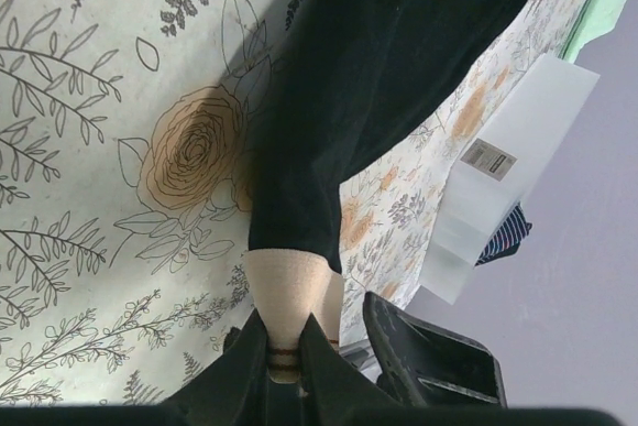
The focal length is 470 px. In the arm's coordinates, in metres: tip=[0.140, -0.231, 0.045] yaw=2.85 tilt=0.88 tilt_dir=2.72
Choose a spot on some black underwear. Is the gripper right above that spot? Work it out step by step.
Black underwear: at (352, 87)
Spot straight below the gripper: (194, 246)
Gap right in the image ~ 0.053 m
Gap up in the image ~ 0.046 m
Image right, in the arm's axes = (cos(yaw), sin(yaw)) = (cos(2.85), sin(2.85)) = (-0.958, 0.287)
Image up, in the arm's axes = (-sin(yaw), cos(yaw)) = (-0.287, -0.958)
Move = gap right * image right + gap up * image up = 0.053 * (-0.958, 0.287) + 0.046 * (-0.287, -0.958) = (-0.064, -0.029) m
New position = tip + move = (0.140, -0.231) + (-0.064, -0.029) = (0.076, -0.260) m
Length of the move = sqrt((-0.064)**2 + (-0.029)**2) = 0.070 m
Lined up (within 0.02 m)? 0.070 >= 0.02, so no
